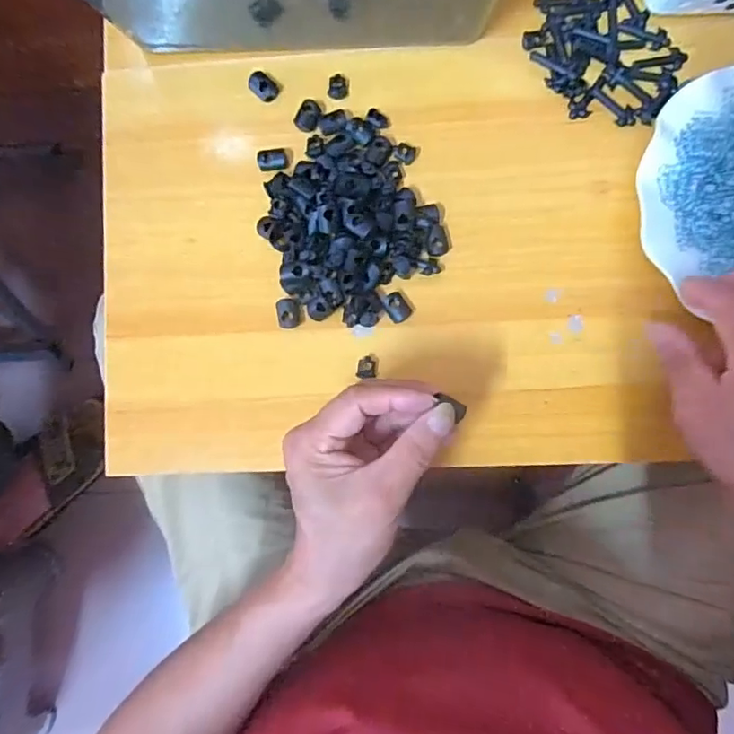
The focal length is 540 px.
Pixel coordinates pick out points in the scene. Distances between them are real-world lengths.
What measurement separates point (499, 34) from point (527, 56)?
0.084 feet

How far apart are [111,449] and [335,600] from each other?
7.70 inches

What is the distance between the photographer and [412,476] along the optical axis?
0.29 m

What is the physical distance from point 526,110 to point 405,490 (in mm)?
277

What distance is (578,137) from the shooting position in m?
0.38

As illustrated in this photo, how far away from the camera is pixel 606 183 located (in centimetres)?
37.1

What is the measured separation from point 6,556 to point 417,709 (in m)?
0.77

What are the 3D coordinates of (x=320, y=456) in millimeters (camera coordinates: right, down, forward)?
(-25, 48, 290)

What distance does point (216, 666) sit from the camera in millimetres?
322

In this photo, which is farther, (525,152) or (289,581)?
(525,152)

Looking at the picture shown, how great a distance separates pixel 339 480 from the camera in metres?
0.29

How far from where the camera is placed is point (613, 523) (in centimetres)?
45.3

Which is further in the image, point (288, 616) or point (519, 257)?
point (519, 257)

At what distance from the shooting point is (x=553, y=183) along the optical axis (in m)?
0.38

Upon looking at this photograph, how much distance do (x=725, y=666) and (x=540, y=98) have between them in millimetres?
449

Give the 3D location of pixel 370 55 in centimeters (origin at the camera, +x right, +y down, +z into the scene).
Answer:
(0.2, -22.4, 39.2)

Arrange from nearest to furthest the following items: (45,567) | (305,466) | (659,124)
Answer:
(305,466) → (659,124) → (45,567)

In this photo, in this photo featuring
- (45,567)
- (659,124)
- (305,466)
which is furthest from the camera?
(45,567)

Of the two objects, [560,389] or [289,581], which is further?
[560,389]

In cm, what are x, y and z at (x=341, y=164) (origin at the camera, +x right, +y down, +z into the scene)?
(-1.8, -14.1, 37.9)

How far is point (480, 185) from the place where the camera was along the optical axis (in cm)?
38.4

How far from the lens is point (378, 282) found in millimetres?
374

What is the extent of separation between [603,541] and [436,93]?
0.38 meters
